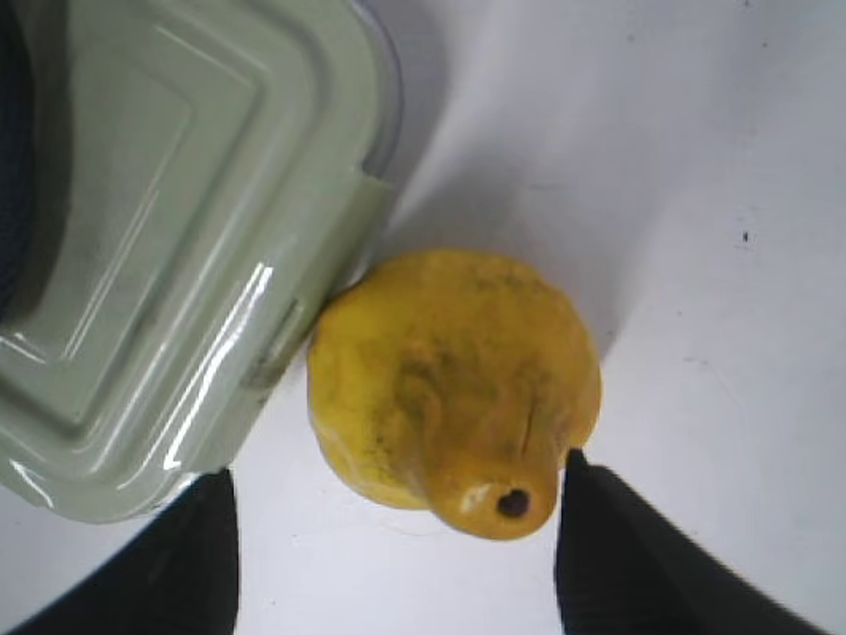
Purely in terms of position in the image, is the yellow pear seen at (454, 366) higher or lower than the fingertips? Higher
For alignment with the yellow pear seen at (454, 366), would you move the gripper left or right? Right
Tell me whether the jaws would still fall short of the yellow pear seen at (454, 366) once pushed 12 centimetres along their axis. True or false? False
